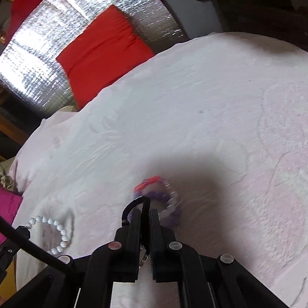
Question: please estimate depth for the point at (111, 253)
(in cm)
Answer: About 7 cm

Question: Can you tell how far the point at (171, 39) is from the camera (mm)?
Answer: About 708 mm

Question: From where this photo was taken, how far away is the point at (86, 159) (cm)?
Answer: About 31 cm

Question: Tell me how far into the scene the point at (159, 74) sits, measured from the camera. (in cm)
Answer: About 36 cm

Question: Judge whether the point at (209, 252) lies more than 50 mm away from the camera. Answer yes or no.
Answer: Yes

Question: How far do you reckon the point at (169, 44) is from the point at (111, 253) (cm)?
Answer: About 91 cm

